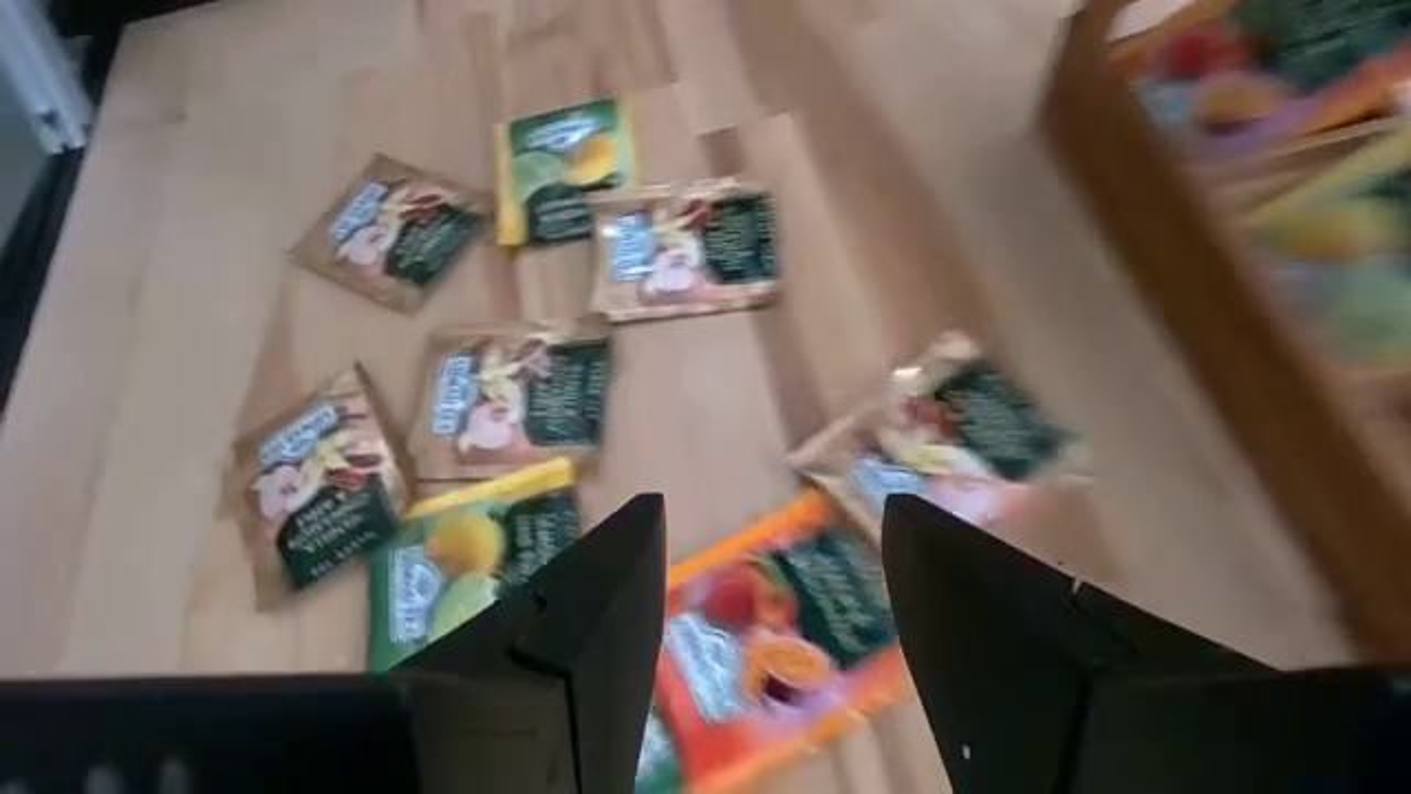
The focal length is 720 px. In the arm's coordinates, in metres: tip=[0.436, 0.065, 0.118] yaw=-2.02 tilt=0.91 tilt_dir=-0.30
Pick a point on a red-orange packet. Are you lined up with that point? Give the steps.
Red-orange packet: pixel (781, 651)
Going straight down, the gripper lands at: (830, 662)
Error right in the picture ≈ -0.014 m
Error up in the picture ≈ 0.003 m
Picture right, in the arm's axes = (cos(yaw), sin(yaw)) = (cos(-2.02), sin(-2.02)) = (-0.434, -0.901)
Picture up, in the arm's axes = (-sin(yaw), cos(yaw)) = (0.901, -0.434)
Move = error right × picture right + error up × picture up = -0.014 × (-0.434, -0.901) + 0.003 × (0.901, -0.434) = (0.009, 0.011) m
New position = tip + move = (0.436, 0.065) + (0.009, 0.011) = (0.445, 0.076) m
Length of the move = √(0.009² + 0.011²) = 0.014 m
Lined up (within 0.02 m)? 0.014 < 0.02, so yes
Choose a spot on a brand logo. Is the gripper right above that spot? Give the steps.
Brand logo: pixel (292, 442)
Going straight down, the gripper lands at: (830, 662)
Error right in the picture ≈ -0.196 m
Error up in the picture ≈ 0.083 m
Picture right, in the arm's axes = (cos(yaw), sin(yaw)) = (cos(-2.02), sin(-2.02)) = (-0.434, -0.901)
Picture up, in the arm's axes = (-sin(yaw), cos(yaw)) = (0.901, -0.434)
Move = error right × picture right + error up × picture up = -0.196 × (-0.434, -0.901) + 0.083 × (0.901, -0.434) = (0.160, 0.141) m
New position = tip + move = (0.436, 0.065) + (0.160, 0.141) = (0.596, 0.206) m
Length of the move = √(0.160² + 0.141²) = 0.213 m
Lined up (within 0.02 m)? 0.213 ≥ 0.02, so no
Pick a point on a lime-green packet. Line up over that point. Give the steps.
Lime-green packet: pixel (481, 532)
Going straight down, the gripper lands at: (830, 662)
Error right in the picture ≈ -0.113 m
Error up in the picture ≈ 0.043 m
Picture right, in the arm's axes = (cos(yaw), sin(yaw)) = (cos(-2.02), sin(-2.02)) = (-0.434, -0.901)
Picture up, in the arm's axes = (-sin(yaw), cos(yaw)) = (0.901, -0.434)
Move = error right × picture right + error up × picture up = -0.113 × (-0.434, -0.901) + 0.043 × (0.901, -0.434) = (0.088, 0.083) m
New position = tip + move = (0.436, 0.065) + (0.088, 0.083) = (0.524, 0.148) m
Length of the move = √(0.088² + 0.083²) = 0.121 m
Already lined up (within 0.02 m)? 0.121 ≥ 0.02, so no
